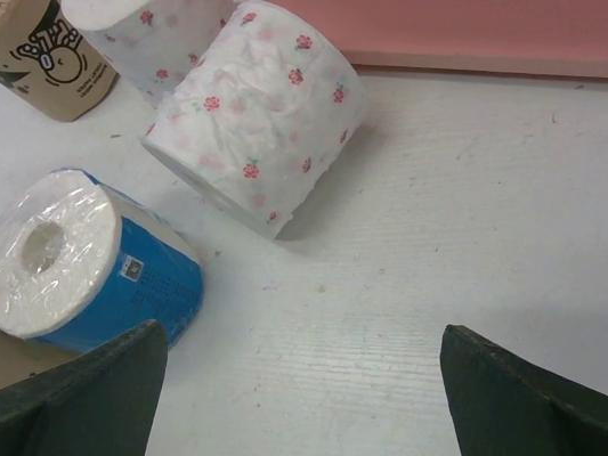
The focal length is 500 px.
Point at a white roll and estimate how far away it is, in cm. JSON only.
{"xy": [264, 113], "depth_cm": 29.1}
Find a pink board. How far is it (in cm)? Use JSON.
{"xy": [596, 39], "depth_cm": 30.3}
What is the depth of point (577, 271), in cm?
29.0
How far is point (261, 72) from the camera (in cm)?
29.1
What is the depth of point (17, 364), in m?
0.338
